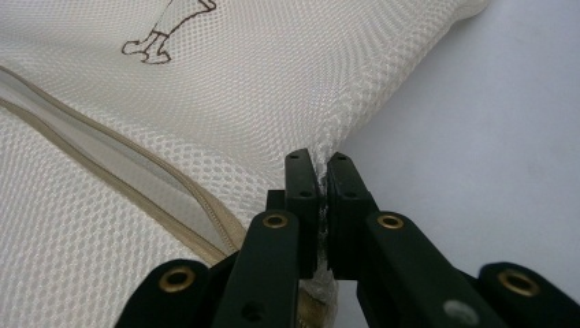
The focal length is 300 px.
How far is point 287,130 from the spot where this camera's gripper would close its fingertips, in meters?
0.040

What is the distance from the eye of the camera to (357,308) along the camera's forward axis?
0.361ft

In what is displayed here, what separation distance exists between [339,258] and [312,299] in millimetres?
18

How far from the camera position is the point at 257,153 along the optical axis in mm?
137

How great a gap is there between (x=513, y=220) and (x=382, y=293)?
0.103 metres

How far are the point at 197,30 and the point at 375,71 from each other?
0.137m

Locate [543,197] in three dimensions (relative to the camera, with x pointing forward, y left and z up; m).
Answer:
(0.134, -0.115, -0.015)

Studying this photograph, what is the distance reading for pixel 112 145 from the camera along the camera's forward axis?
13.9 cm

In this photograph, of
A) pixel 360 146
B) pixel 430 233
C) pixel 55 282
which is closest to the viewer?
pixel 55 282

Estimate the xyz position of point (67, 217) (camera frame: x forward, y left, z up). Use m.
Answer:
(0.118, 0.088, -0.022)

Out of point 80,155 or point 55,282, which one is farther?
point 80,155

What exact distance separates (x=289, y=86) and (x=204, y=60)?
0.062 metres

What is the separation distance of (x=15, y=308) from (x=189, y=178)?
0.230 feet

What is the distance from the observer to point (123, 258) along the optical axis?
0.336ft

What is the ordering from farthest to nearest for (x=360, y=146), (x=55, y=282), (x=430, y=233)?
(x=360, y=146) → (x=430, y=233) → (x=55, y=282)

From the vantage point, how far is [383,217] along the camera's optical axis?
6.9 cm

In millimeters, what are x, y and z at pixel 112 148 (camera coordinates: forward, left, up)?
(140, 83, 7)

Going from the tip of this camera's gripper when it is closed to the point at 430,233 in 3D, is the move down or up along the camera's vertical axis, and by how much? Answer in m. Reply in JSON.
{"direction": "down", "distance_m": 0.024}

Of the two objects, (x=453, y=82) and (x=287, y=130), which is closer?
(x=287, y=130)

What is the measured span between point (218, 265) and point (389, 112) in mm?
136

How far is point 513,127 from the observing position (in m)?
0.155

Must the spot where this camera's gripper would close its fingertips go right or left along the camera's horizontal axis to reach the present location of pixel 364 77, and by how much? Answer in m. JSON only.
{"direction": "right", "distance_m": 0.022}

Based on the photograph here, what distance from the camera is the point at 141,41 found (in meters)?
0.204

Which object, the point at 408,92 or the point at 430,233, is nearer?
the point at 430,233

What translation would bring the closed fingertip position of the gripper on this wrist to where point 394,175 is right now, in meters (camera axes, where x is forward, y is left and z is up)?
(0.034, -0.043, 0.001)

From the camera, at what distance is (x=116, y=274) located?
0.329ft

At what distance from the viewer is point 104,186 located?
0.126m
